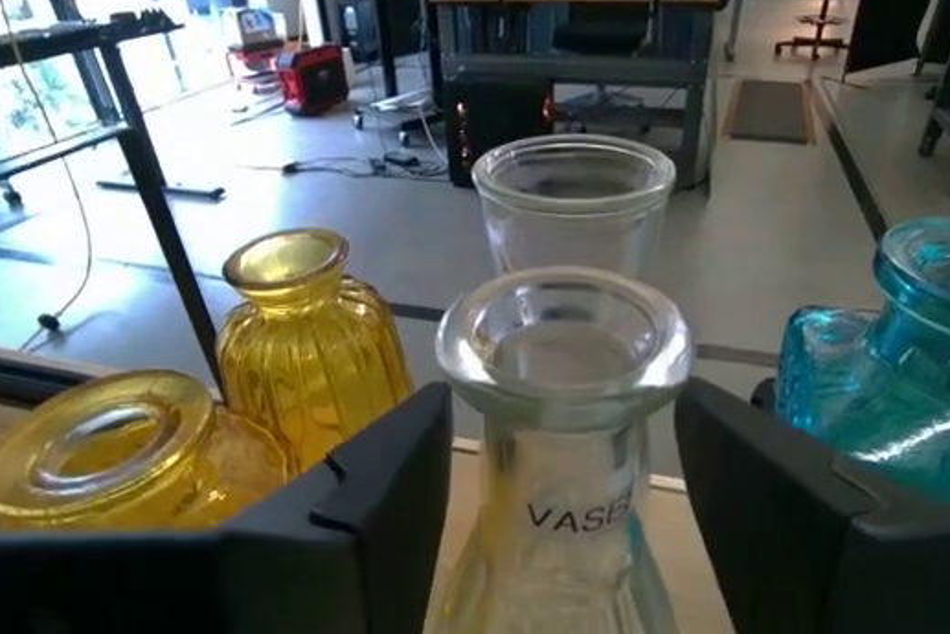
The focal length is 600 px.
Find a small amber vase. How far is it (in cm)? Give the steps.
Location: (307, 346)
Edges: (227, 388), (375, 292)
Size in the image = √((375 − 227)² + (388 − 292)²) = 176 px
Real size ≈ 5.1 cm
Distance from the camera = focal length × real size / size in the image = 600 × 5.1 / 176 = 17.4 cm
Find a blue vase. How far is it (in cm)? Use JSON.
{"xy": [932, 384], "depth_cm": 12.7}
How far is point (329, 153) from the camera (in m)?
3.455
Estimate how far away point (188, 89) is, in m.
4.291
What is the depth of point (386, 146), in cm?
349.9
